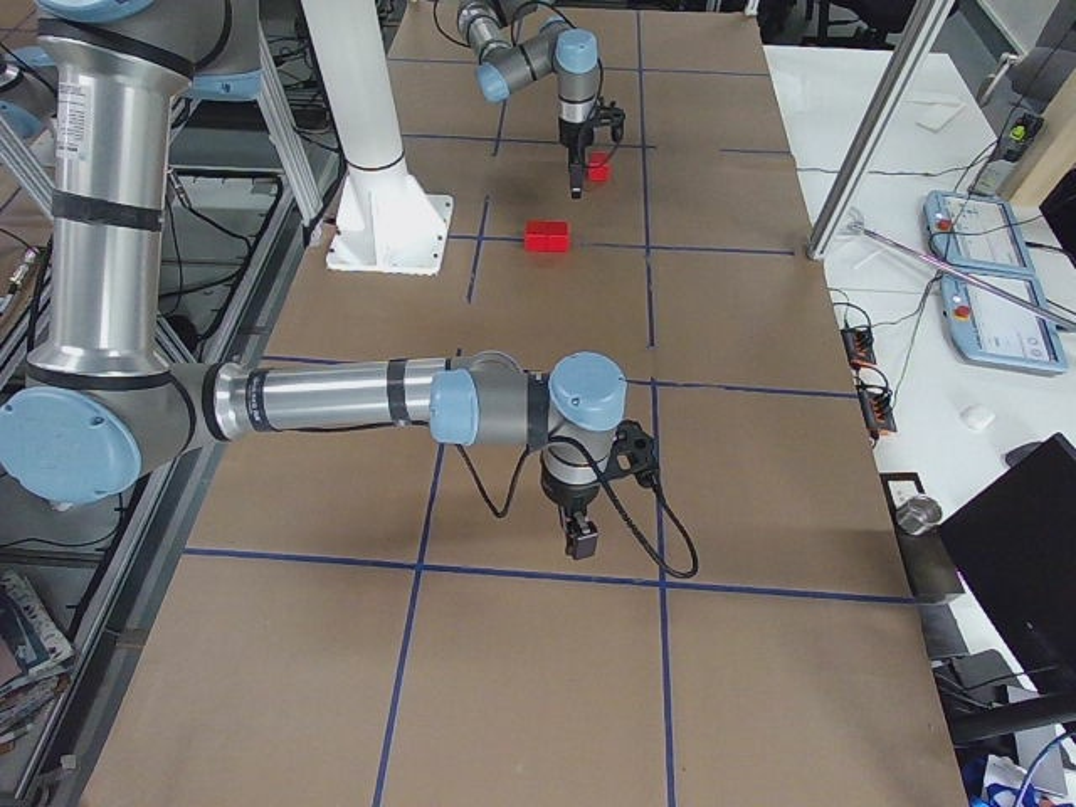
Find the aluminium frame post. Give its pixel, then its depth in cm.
(923, 27), 101.8 cm
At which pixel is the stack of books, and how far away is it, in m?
(36, 661), 1.523 m
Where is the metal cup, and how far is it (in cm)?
(918, 513), 109.3 cm
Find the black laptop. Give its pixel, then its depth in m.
(1016, 545), 0.856 m
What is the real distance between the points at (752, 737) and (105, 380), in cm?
91.9
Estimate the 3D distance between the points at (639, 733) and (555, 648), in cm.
16.6
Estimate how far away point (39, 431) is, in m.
0.56
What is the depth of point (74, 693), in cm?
160.8
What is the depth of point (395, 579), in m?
1.01
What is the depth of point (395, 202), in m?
1.35
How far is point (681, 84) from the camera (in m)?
1.89
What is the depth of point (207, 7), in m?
0.58
